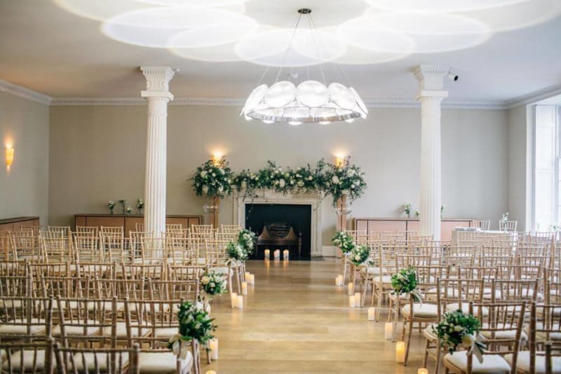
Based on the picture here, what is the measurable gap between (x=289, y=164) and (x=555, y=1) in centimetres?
858

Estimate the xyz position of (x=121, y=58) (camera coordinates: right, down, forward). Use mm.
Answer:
(-3074, -2490, 9305)

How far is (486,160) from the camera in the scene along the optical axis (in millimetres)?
14055

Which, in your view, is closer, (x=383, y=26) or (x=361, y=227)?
(x=383, y=26)

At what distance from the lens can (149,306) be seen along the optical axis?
16.9 ft

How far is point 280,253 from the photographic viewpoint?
13.9 metres

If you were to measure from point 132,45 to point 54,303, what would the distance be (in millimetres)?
5042

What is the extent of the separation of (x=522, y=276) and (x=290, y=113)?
437cm

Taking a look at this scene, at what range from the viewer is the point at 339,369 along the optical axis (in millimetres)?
4922

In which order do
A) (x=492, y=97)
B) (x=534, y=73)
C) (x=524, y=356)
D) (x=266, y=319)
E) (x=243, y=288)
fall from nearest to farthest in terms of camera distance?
(x=524, y=356) → (x=266, y=319) → (x=243, y=288) → (x=534, y=73) → (x=492, y=97)

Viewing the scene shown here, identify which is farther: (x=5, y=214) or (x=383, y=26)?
(x=5, y=214)

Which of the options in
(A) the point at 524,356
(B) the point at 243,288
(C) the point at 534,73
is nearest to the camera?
(A) the point at 524,356

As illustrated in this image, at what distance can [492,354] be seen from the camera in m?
3.86

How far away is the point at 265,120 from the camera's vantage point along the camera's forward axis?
8.28m

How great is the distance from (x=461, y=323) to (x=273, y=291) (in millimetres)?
5331

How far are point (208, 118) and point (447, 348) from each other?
11.0 m

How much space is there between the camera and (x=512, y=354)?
362 centimetres

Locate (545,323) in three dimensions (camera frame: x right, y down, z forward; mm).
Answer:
(2333, 1199, 4227)

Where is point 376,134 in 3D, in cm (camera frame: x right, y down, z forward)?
(279, -155, 1404)

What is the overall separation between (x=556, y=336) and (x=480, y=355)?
1.55 metres

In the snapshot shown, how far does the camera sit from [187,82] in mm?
11750

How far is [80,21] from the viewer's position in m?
7.22

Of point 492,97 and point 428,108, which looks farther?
point 492,97
